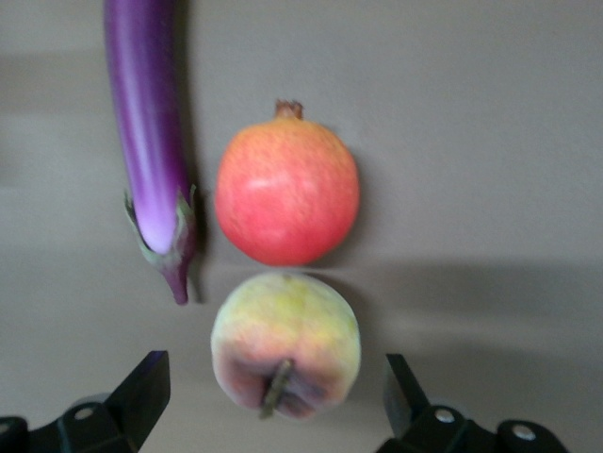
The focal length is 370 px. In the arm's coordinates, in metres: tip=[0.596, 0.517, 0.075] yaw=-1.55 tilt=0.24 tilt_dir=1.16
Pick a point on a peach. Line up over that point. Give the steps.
Peach: at (285, 337)
Going straight down, the gripper lands at: (285, 353)
Gap right in the image ~ 0.000 m
Gap up in the image ~ 0.007 m
Image right, in the arm's axes = (cos(yaw), sin(yaw)) = (cos(-1.55), sin(-1.55)) = (0.021, -1.000)
Image up, in the arm's axes = (-sin(yaw), cos(yaw)) = (1.000, 0.021)
Move = gap right * image right + gap up * image up = 0.000 * (0.021, -1.000) + 0.007 * (1.000, 0.021) = (0.007, 0.000) m
Goal = tip + move = (0.596, 0.517) + (0.007, 0.000) = (0.603, 0.517) m
Distance to move = sqrt(0.007**2 + 0.000**2) = 0.007 m
Lined up already (within 0.02 m)? 0.007 < 0.02, so yes
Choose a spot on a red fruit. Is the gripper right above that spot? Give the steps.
Red fruit: at (287, 191)
Going straight down, the gripper lands at: (285, 353)
Gap right in the image ~ 0.004 m
Gap up in the image ~ 0.076 m
Image right, in the arm's axes = (cos(yaw), sin(yaw)) = (cos(-1.55), sin(-1.55)) = (0.021, -1.000)
Image up, in the arm's axes = (-sin(yaw), cos(yaw)) = (1.000, 0.021)
Move = gap right * image right + gap up * image up = 0.004 * (0.021, -1.000) + 0.076 * (1.000, 0.021) = (0.076, -0.002) m
Goal = tip + move = (0.596, 0.517) + (0.076, -0.002) = (0.672, 0.515) m
Distance to move = sqrt(0.076**2 + (-0.002)**2) = 0.076 m
Lined up (within 0.02 m)? 0.076 >= 0.02, so no
